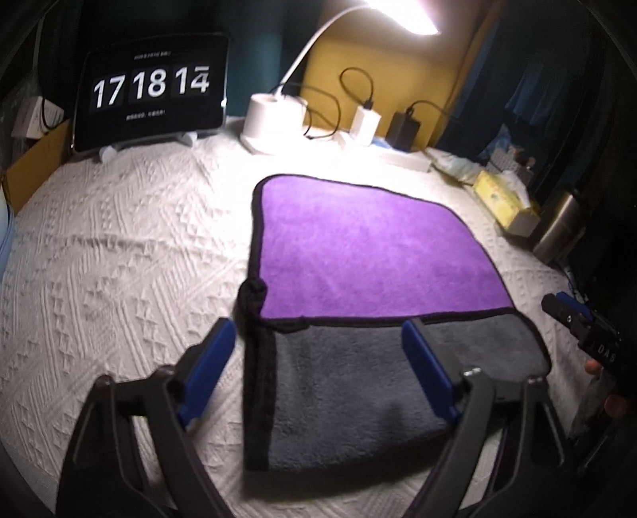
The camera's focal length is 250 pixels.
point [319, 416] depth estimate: 0.112 m.
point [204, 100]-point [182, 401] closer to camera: Point [182, 401].
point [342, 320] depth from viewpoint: 0.164 m.
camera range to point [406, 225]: 0.275 m.
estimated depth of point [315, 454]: 0.092 m.
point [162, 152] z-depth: 0.262 m.
